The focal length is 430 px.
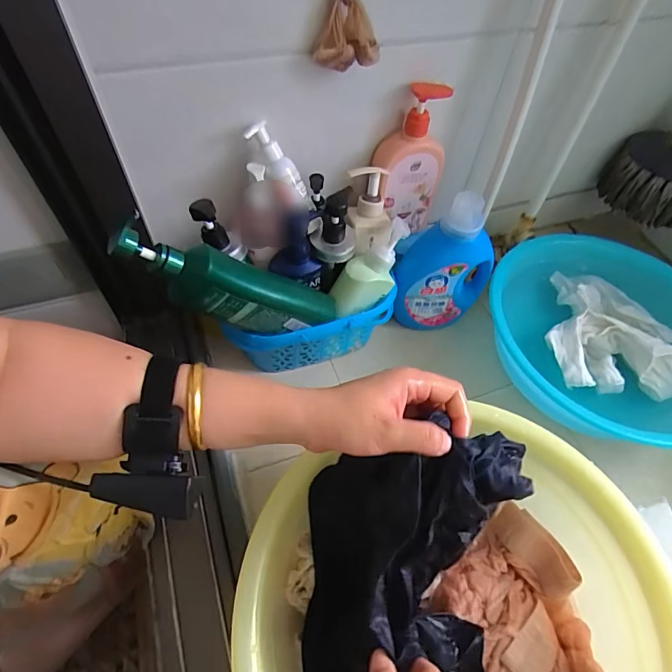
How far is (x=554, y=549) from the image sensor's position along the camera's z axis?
1.543 ft

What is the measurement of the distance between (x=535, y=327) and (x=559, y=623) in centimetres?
39.1

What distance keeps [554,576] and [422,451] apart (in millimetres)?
296

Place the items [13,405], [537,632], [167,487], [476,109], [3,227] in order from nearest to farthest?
[13,405], [167,487], [537,632], [3,227], [476,109]

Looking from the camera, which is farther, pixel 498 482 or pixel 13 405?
pixel 498 482

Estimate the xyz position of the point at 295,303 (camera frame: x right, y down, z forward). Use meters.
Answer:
(-0.050, -0.041, 0.543)

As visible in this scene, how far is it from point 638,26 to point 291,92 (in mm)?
460

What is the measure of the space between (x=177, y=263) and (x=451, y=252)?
355mm

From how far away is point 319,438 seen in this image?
0.300m

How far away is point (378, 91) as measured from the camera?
19.56 inches

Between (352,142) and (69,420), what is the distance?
458 millimetres

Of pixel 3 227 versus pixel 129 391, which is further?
pixel 3 227

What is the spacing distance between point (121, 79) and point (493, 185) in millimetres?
512

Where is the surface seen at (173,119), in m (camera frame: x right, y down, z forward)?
(-0.174, -0.232, 0.465)

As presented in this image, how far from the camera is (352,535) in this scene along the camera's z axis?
1.249ft

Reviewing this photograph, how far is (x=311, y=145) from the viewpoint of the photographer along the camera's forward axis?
0.565 meters

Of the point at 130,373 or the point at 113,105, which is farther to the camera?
the point at 113,105

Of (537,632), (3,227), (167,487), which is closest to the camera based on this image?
(167,487)

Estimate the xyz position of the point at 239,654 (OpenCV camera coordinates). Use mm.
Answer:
(-76, 250, 345)

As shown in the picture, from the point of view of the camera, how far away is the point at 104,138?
17.14 inches

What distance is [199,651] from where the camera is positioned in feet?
2.087

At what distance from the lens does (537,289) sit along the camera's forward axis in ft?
2.340

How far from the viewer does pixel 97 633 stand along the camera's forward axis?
2.076ft
